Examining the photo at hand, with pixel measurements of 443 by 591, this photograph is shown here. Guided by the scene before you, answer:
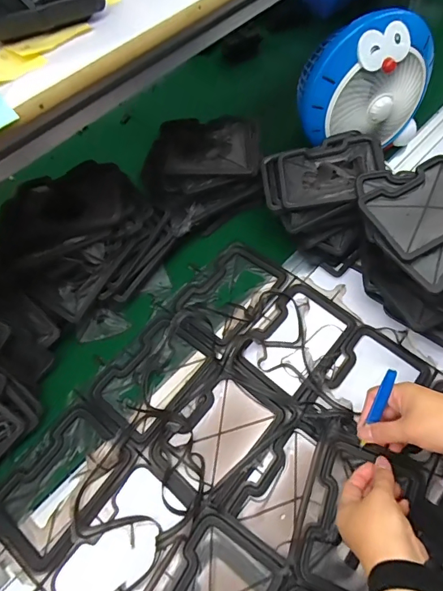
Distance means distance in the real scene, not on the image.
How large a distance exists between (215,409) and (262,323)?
0.440 ft

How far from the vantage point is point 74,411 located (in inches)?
23.42

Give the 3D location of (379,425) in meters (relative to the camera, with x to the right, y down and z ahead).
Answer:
(0.173, 0.140, 0.471)

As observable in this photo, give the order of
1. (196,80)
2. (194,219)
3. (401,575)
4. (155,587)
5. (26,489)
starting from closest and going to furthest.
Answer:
(401,575) → (155,587) → (26,489) → (194,219) → (196,80)

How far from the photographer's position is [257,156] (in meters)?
0.652

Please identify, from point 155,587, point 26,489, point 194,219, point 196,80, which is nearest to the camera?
point 155,587

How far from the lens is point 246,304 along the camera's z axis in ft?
2.046

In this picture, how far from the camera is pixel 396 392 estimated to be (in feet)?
1.573

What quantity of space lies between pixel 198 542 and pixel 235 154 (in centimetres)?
50.9

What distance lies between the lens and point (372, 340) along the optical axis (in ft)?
1.952

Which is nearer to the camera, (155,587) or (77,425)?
(155,587)

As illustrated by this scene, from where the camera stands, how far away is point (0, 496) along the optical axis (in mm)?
558

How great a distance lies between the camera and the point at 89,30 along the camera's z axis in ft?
1.161

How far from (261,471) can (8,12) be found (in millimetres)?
536

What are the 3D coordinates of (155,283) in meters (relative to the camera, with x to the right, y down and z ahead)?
(-0.101, -0.020, 0.670)

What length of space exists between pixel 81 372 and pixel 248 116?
72.4 cm

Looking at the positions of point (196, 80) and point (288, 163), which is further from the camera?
point (196, 80)

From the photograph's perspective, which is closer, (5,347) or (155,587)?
(155,587)

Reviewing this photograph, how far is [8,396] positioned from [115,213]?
26.4cm

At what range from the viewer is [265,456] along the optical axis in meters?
0.546

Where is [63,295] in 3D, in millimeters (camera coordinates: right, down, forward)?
(-217, -2, 609)

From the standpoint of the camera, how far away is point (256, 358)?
0.592 m

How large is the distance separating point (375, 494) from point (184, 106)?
34.77 inches
